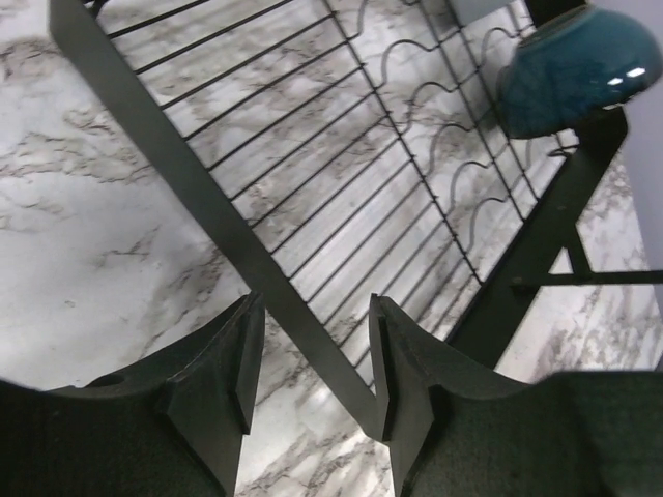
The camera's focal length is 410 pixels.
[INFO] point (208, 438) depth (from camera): 85 mm
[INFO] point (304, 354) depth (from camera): 254 mm
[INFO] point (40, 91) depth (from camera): 182 mm
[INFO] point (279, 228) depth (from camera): 250 mm
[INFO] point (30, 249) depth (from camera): 176 mm
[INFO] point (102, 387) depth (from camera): 65 mm
